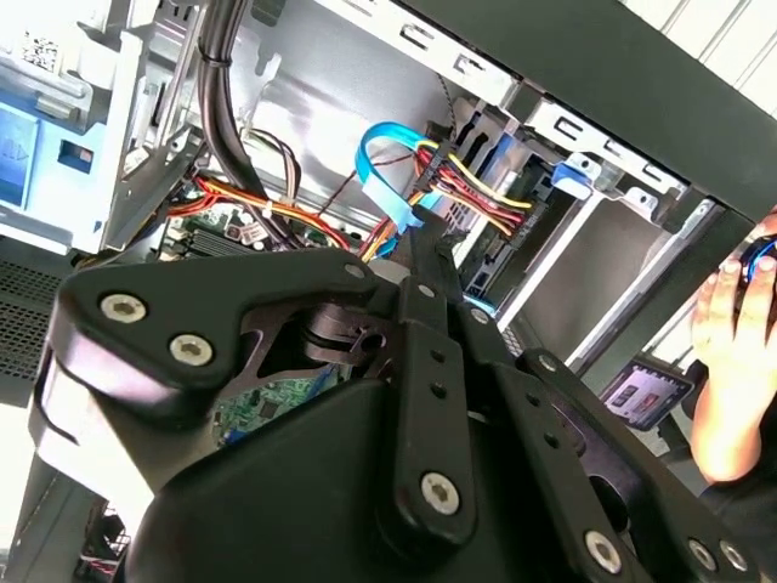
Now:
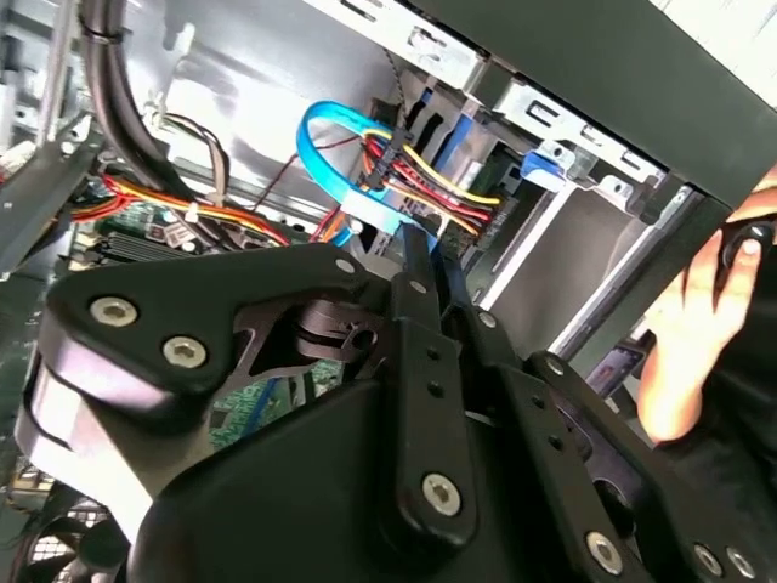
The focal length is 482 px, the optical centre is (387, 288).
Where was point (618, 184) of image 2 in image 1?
[643, 195]
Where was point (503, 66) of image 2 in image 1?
[533, 87]
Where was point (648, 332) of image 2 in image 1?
[698, 362]
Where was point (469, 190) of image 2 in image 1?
[506, 195]
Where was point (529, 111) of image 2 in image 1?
[557, 126]
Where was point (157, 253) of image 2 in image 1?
[230, 249]
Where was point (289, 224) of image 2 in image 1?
[347, 231]
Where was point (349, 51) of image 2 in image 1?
[409, 80]
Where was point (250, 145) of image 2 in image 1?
[319, 159]
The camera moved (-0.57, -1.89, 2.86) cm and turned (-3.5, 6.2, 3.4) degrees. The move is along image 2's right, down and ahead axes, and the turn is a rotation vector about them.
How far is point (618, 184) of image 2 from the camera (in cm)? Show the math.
Same point in image 1: (643, 195)
Lens distortion: small
Corrected for the turn = (643, 195) rotated by (3.5, -6.2, -3.4) degrees = (576, 156)
Parallax in x = 576 - 618 = -42 px
Pixels from centre = 576 - 387 = 189 px
Depth = (focal length × move right - pixels from centre × move ahead) / parallax = (482 × (-0.57) - 189 × 2.86) / (-42) = (-274.74 - 540.54) / (-42) = -815.28 / (-42) = 19.4 cm
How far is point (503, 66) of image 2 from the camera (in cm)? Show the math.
Same point in image 1: (533, 87)
Lens distortion: small
Corrected for the turn = (533, 87) rotated by (3.5, -6.2, -3.4) degrees = (468, 50)
Parallax in x = 468 - 503 = -35 px
Pixels from centre = 468 - 387 = 81 px
Depth = (focal length × move right - pixels from centre × move ahead) / parallax = (482 × (-0.57) - 81 × 2.86) / (-35) = (-274.74 - 231.66) / (-35) = -506.4 / (-35) = 14.5 cm
